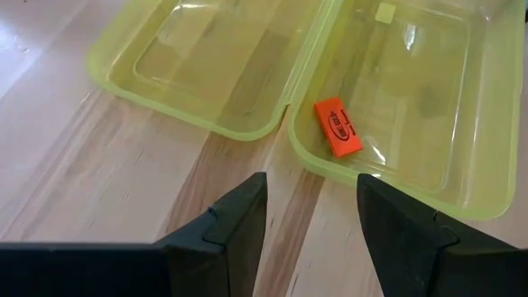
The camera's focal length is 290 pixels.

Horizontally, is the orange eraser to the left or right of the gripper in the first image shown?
right
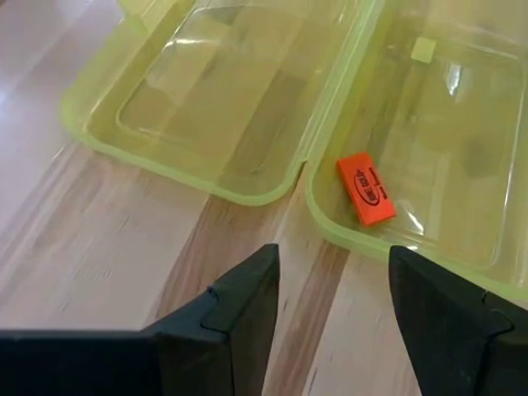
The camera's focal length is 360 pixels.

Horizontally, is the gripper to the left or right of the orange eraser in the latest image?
left
